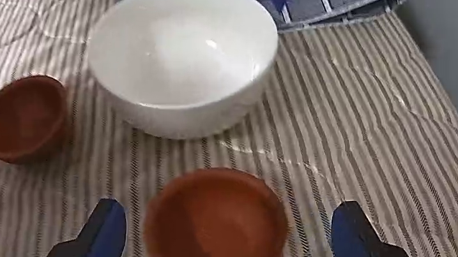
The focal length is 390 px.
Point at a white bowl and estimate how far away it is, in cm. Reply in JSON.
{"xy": [183, 55], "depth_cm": 28.8}
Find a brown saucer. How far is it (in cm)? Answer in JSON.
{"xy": [215, 228], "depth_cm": 21.4}
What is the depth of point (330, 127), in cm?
27.2
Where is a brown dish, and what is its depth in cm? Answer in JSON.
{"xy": [23, 122], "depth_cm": 26.2}
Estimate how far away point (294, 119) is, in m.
0.277
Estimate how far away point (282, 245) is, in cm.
18.5
